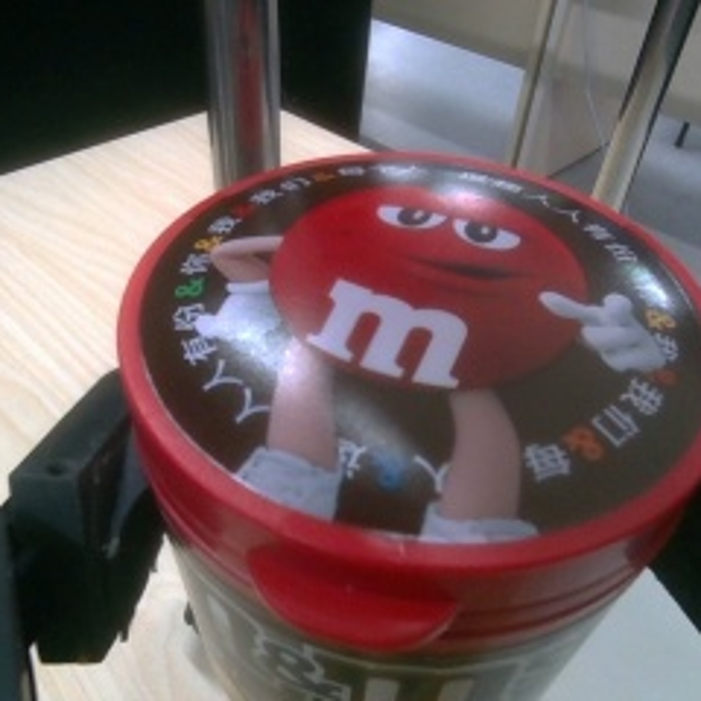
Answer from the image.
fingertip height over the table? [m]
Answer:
0.158 m
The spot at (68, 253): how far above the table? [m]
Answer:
0.000 m
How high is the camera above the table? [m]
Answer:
0.238 m
